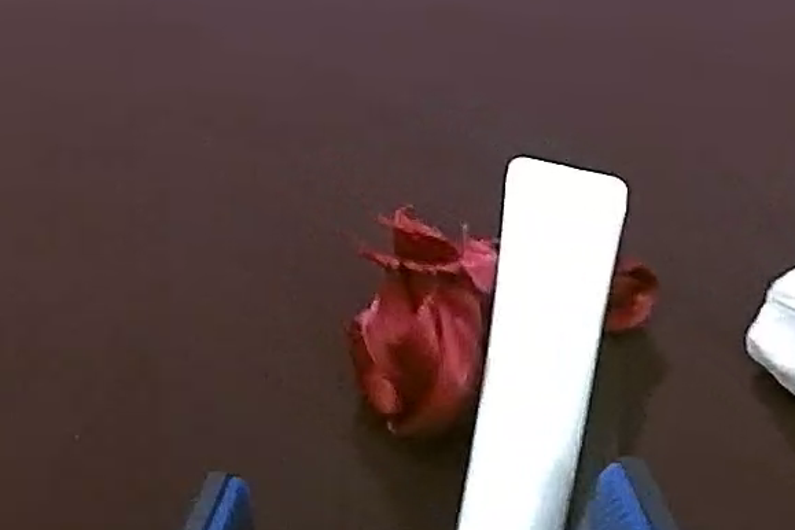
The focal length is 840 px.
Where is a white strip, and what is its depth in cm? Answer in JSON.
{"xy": [560, 217], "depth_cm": 15.5}
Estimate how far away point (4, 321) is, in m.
0.161
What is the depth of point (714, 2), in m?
0.297
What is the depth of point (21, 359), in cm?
15.6
